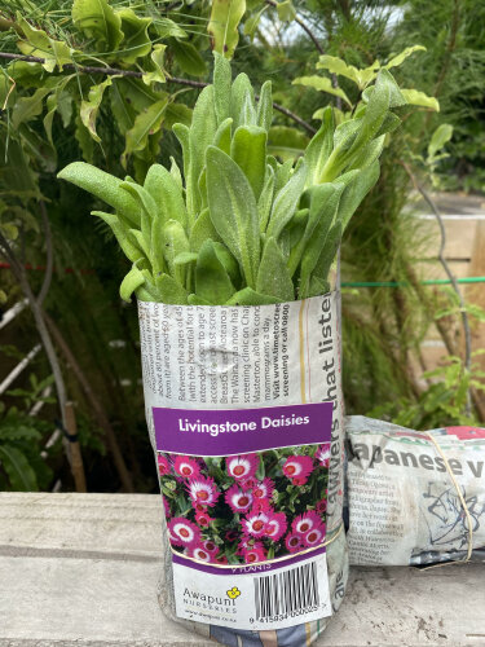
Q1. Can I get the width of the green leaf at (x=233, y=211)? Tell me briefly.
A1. My estimate is 18 millimeters.

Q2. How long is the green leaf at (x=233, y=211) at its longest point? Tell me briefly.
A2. Around 58 millimeters, longest side.

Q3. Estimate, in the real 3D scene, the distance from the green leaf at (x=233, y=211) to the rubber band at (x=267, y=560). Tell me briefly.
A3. I get 152 millimeters.

